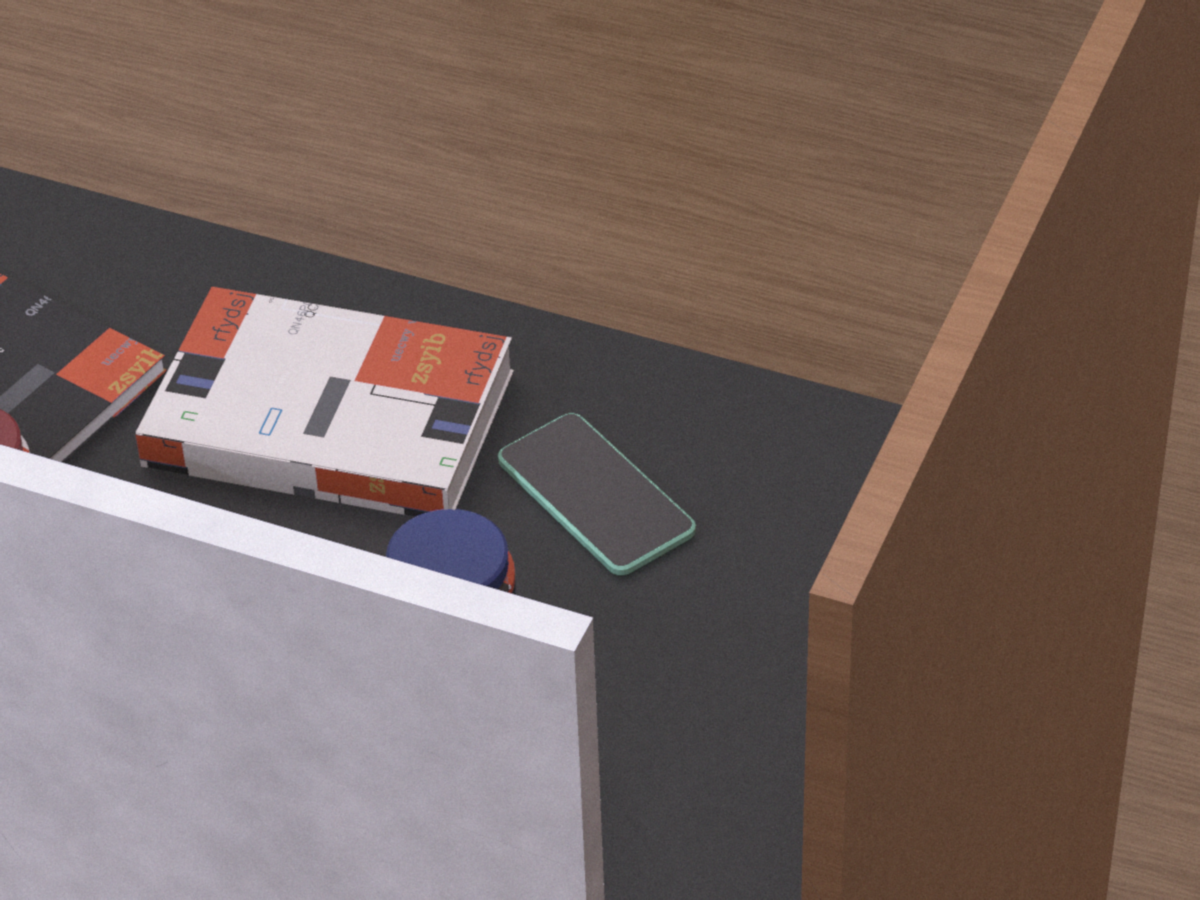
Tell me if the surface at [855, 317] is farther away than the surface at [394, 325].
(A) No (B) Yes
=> (B)
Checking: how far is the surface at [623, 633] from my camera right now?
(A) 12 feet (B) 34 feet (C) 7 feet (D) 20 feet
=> (C)
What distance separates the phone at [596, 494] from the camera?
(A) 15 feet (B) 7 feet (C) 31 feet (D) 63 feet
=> (B)
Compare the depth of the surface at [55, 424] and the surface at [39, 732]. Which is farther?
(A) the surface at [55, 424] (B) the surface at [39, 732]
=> (A)
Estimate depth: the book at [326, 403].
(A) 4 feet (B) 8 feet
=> (B)
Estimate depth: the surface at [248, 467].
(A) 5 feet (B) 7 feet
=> (B)
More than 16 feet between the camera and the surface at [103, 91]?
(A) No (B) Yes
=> (A)
